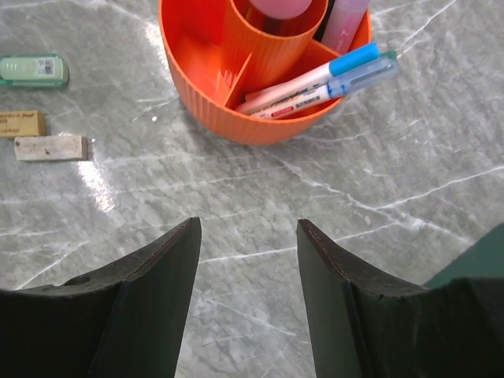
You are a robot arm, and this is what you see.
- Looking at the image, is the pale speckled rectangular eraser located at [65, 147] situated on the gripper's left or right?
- Relative to my fingers, the pale speckled rectangular eraser located at [65, 147] is on my left.
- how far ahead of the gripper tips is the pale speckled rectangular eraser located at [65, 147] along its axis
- The remaining forward travel before the fingers are even with the pale speckled rectangular eraser located at [65, 147] is 0.114 m.
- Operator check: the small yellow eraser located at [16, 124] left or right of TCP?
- For alignment with the small yellow eraser located at [16, 124], the direction of travel is left.
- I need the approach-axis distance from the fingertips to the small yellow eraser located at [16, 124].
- To be level with the small yellow eraser located at [16, 124], the gripper must still advance 0.125 m.
